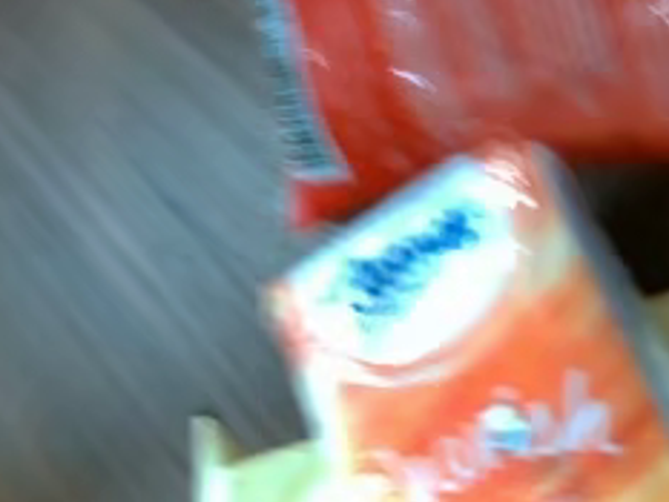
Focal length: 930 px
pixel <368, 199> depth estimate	17.8cm.
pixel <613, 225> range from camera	17.0cm.
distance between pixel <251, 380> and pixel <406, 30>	11.1cm.
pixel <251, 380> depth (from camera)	23.1cm.
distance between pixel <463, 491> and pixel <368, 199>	6.4cm.
